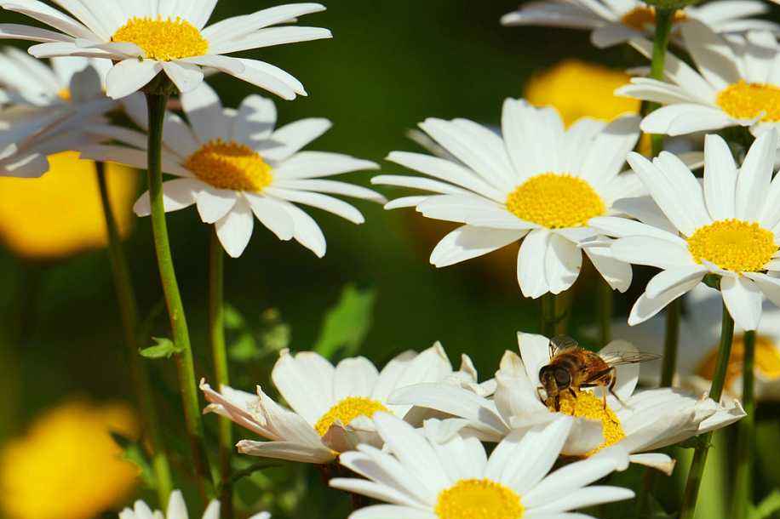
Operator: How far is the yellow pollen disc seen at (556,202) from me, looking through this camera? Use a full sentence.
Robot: Seen from the camera, the yellow pollen disc seen at (556,202) lies at a depth of 24.1 cm.
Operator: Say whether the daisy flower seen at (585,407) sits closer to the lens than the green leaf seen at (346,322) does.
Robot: Yep
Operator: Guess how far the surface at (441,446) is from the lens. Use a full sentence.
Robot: Measured from the camera, the surface at (441,446) is 20.3 cm away.
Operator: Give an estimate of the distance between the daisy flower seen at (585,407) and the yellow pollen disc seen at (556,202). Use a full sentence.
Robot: Going straight from the daisy flower seen at (585,407) to the yellow pollen disc seen at (556,202) covers 3.6 cm.
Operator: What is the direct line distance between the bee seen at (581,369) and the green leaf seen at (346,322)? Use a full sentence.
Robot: In the real scene, the bee seen at (581,369) and the green leaf seen at (346,322) are separated by 6.1 cm, point to point.
